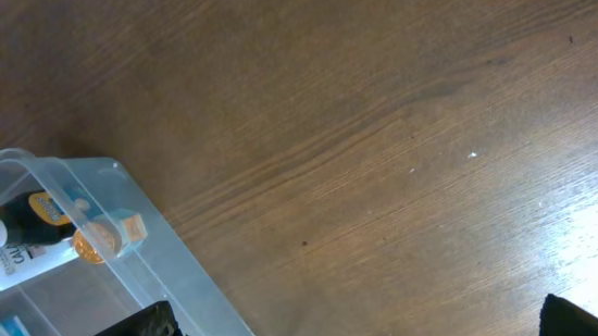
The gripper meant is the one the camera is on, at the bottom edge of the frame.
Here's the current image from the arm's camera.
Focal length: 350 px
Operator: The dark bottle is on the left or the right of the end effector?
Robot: left
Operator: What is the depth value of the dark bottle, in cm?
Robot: 30.5 cm
